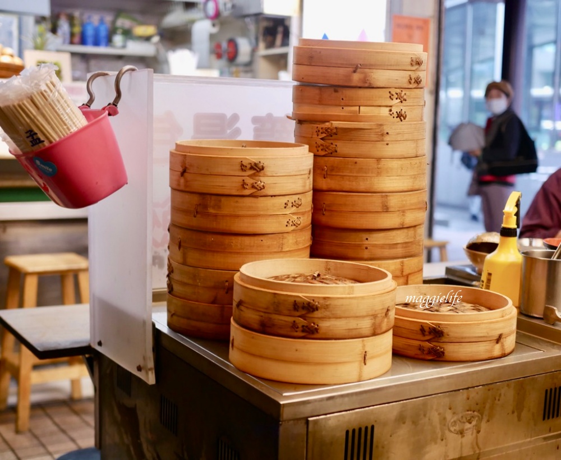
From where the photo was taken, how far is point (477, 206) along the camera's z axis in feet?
34.5

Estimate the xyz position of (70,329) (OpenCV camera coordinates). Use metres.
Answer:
(-0.63, 0.30, 2.16)

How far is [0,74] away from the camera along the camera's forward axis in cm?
433

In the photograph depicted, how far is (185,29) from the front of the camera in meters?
6.80

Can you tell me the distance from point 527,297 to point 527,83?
786 centimetres

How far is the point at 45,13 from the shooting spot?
18.0 ft

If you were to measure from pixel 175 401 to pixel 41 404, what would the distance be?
9.70 feet

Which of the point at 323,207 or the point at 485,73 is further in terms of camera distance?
the point at 485,73

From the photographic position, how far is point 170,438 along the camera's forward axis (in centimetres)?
170

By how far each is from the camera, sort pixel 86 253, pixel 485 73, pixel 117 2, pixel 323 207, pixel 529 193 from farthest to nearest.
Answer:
1. pixel 485 73
2. pixel 529 193
3. pixel 117 2
4. pixel 86 253
5. pixel 323 207

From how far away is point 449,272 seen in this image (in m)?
2.27

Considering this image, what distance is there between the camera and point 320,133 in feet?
5.74

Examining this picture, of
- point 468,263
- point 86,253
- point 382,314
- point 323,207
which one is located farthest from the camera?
point 86,253

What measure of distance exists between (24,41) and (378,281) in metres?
5.37

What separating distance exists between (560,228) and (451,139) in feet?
11.3

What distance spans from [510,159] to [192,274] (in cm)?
467

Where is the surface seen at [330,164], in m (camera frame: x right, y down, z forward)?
(0.12, -0.16, 1.74)

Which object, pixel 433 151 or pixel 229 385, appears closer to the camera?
pixel 229 385

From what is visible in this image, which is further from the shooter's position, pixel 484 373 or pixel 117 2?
pixel 117 2

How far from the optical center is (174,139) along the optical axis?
207 cm

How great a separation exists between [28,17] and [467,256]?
4957 millimetres

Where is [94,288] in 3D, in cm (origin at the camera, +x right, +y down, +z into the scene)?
(-51, 16, 198)

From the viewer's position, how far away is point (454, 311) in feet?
5.07
